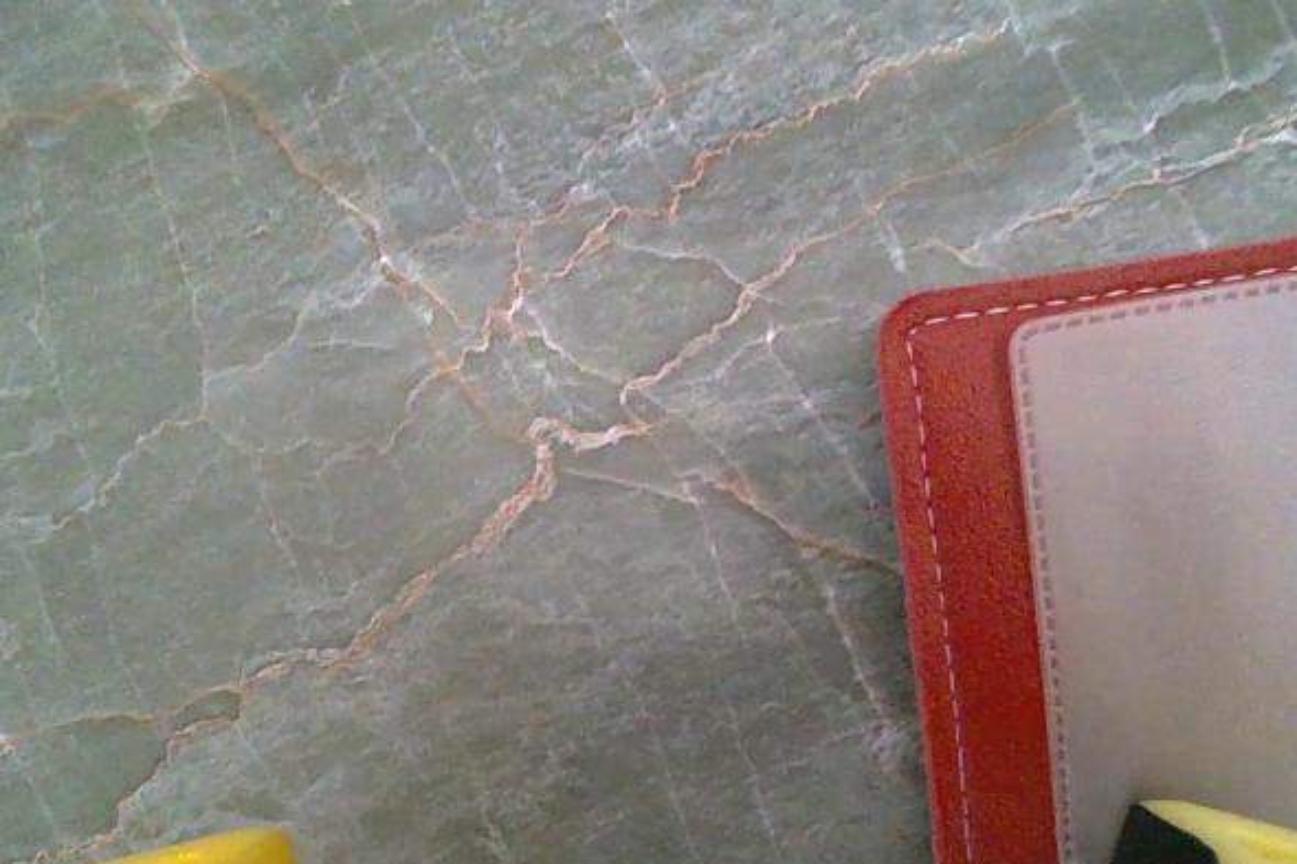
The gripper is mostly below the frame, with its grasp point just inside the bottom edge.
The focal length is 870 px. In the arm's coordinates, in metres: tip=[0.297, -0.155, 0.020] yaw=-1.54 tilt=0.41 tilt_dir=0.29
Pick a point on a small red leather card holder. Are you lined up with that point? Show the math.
Small red leather card holder: pixel (1067, 522)
Going straight down, the gripper lands at: (714, 812)
Offset right in the picture ≈ 0.040 m
Offset up in the picture ≈ 0.035 m
Picture right, in the arm's axes = (cos(yaw), sin(yaw)) = (cos(-1.54), sin(-1.54)) = (0.031, -1.000)
Picture up, in the arm's axes = (-sin(yaw), cos(yaw)) = (1.000, 0.031)
Move = offset right × picture right + offset up × picture up = 0.040 × (0.031, -1.000) + 0.035 × (1.000, 0.031) = (0.036, -0.039) m
Target = tip + move = (0.297, -0.155) + (0.036, -0.039) = (0.333, -0.194) m
Distance to move = √(0.036² + (-0.039)²) = 0.053 m
Lined up (within 0.02 m)? 0.053 ≥ 0.02, so no
